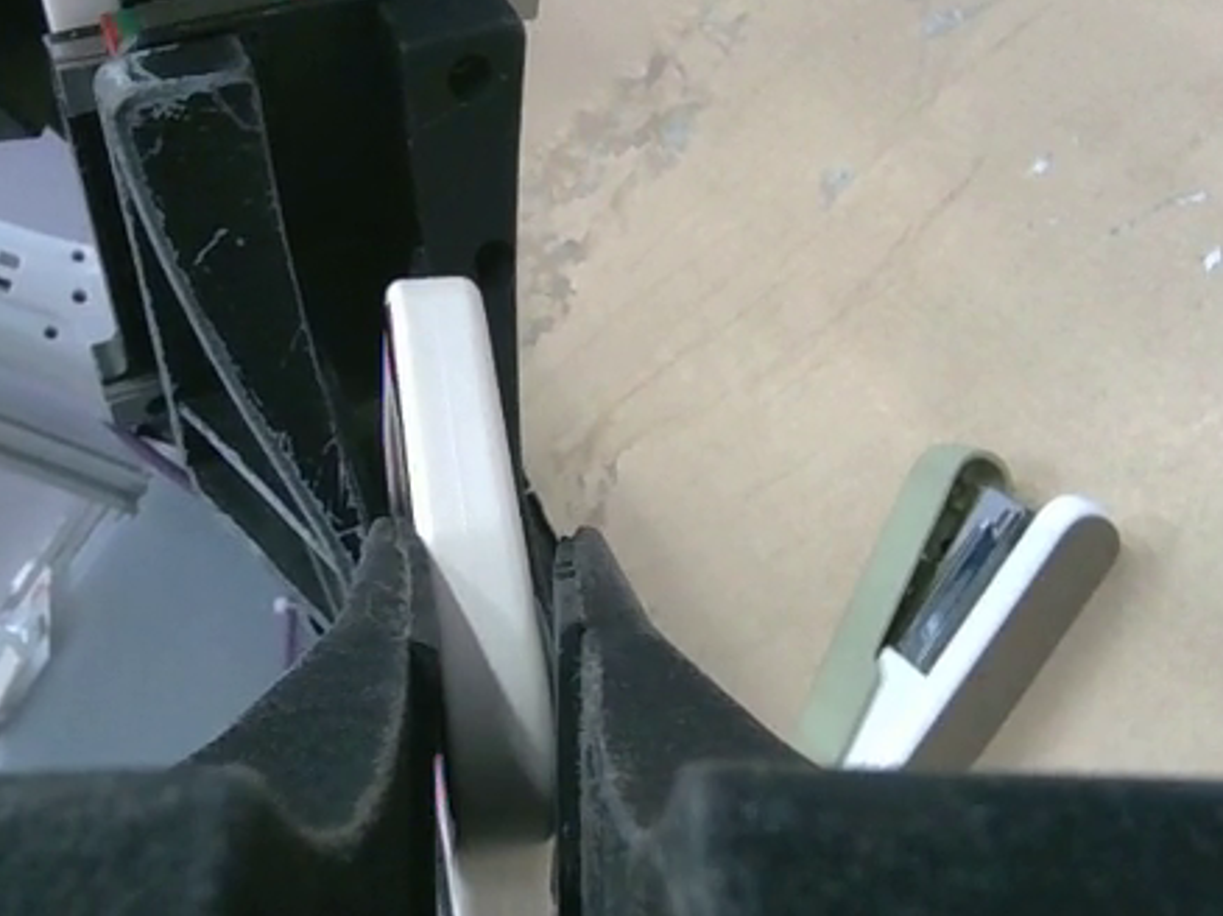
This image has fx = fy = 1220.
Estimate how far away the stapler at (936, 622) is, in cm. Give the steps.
Actual size ≈ 5.1 cm
Opposite edges: (859, 586), (1038, 671)
Size in the image = √((1038 − 859)² + (671 − 586)²) = 198 px
Distance from the camera = focal length × actual size ÷ size in the image = 1220 × 5.1 ÷ 198 = 31.4 cm
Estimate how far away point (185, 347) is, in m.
0.214
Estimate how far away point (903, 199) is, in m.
0.426
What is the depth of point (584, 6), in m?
0.656
